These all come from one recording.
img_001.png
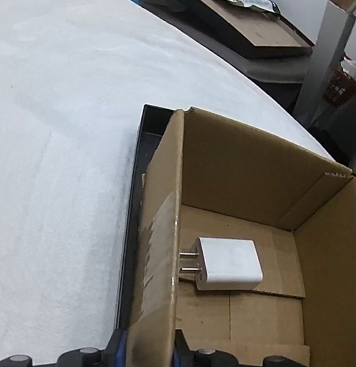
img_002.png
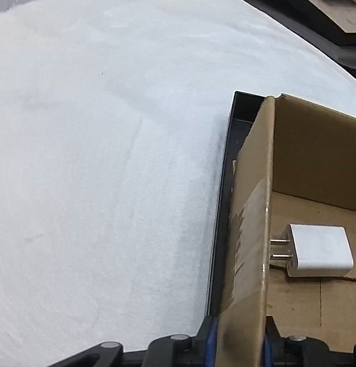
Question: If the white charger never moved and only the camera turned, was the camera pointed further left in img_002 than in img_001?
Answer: yes

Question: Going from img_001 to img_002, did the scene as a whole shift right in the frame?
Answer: yes

